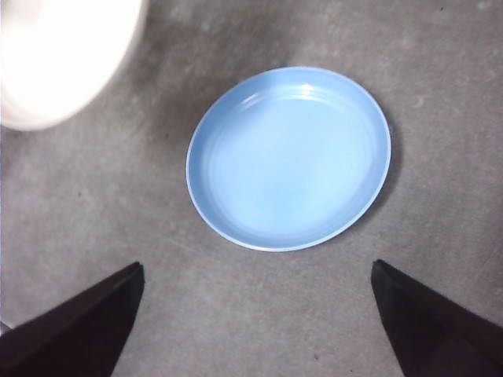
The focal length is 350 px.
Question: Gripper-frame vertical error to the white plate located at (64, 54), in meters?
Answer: The TCP, moving up or down in the gripper's own frame to center on the white plate located at (64, 54), needs to go 0.068 meters up.

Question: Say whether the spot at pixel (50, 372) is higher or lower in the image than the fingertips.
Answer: In the image, the spot at pixel (50, 372) appears lower than the fingertips.

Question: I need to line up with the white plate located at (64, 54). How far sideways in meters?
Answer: For the white plate located at (64, 54): 0.167 meters to the left.

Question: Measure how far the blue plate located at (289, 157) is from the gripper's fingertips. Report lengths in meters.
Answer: The gap is 0.248 meters.

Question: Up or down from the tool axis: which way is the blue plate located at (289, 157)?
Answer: In gripper coordinates, the vertical direction toward the blue plate located at (289, 157) is down.

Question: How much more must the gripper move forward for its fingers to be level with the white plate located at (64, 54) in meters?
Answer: Approximately 0.223 meters.

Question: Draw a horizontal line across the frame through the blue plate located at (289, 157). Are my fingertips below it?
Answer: Yes.

